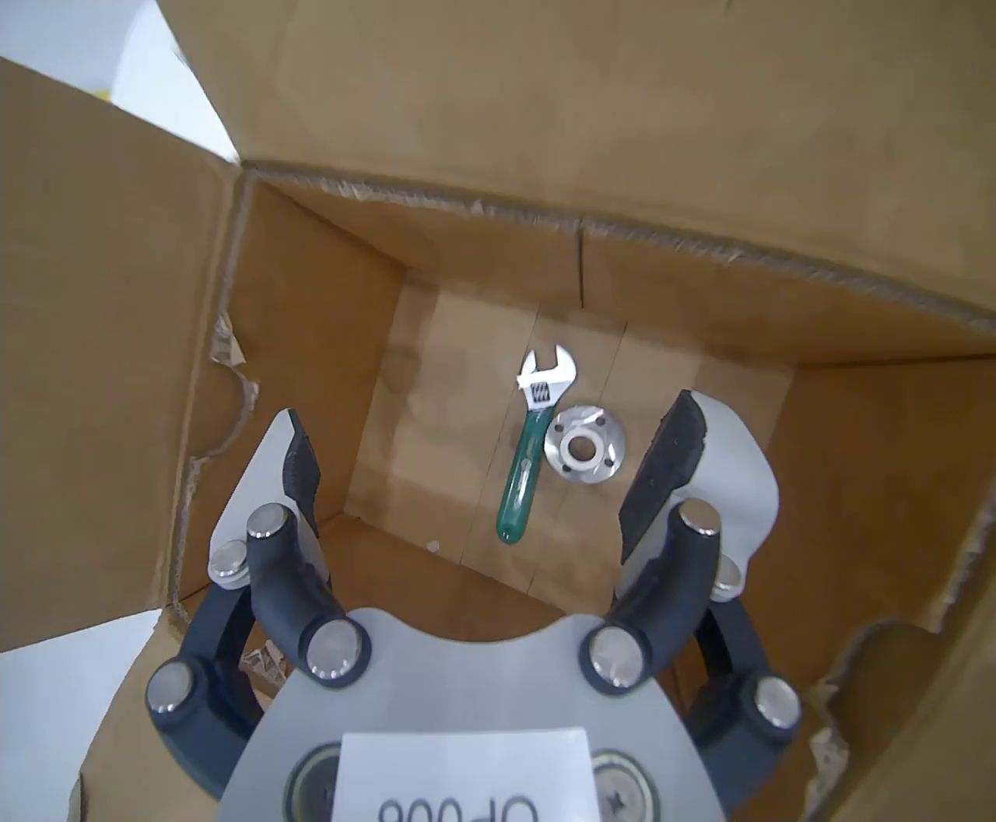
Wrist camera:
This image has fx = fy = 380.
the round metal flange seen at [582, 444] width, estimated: 5.6 cm
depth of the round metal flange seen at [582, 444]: 26.4 cm
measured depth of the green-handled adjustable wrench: 27.0 cm
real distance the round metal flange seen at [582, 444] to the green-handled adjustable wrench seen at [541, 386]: 5.0 cm
